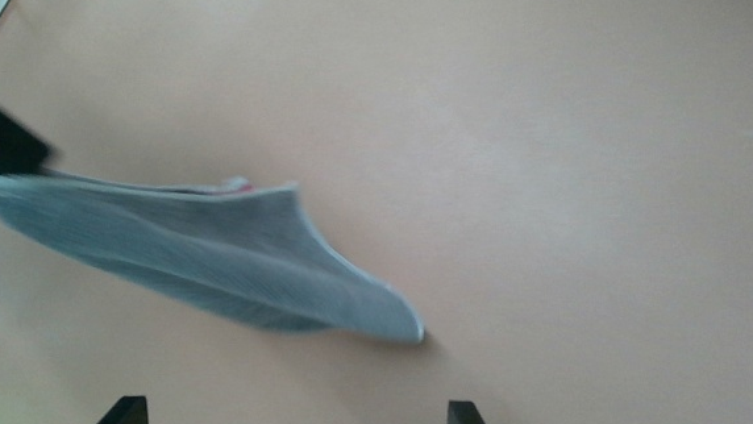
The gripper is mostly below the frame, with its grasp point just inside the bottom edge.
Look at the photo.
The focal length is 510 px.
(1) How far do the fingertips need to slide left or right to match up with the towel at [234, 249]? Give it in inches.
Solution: The lateral shift required before the jaws line up with the towel at [234, 249] is 3.1 in to the left.
